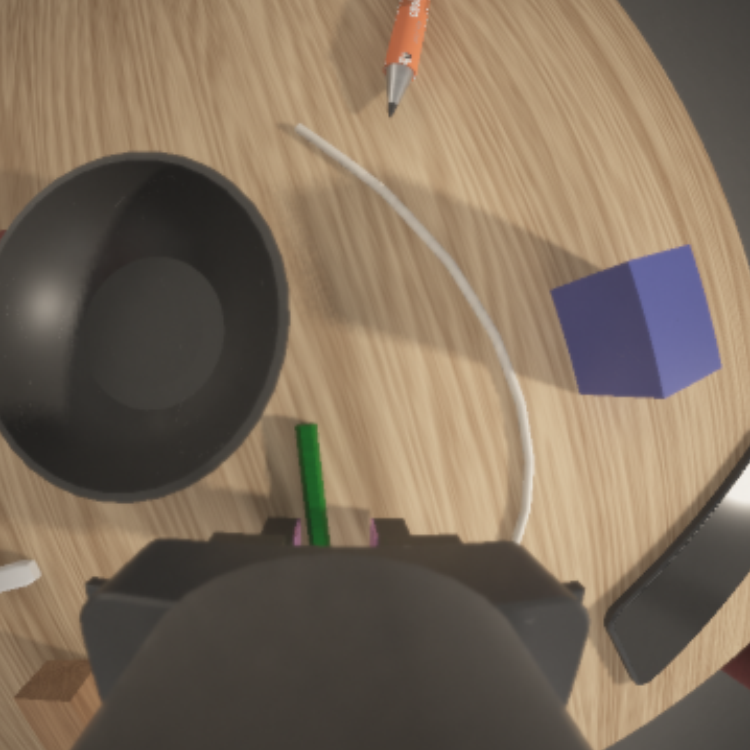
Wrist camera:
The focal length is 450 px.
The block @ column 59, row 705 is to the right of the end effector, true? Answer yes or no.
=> no
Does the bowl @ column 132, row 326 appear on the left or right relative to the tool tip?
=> left
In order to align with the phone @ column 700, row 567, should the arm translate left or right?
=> right
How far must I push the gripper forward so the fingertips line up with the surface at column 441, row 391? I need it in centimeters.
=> 0.8 centimeters
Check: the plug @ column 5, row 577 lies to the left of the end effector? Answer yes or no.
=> yes
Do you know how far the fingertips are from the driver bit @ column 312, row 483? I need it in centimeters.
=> 2.3 centimeters
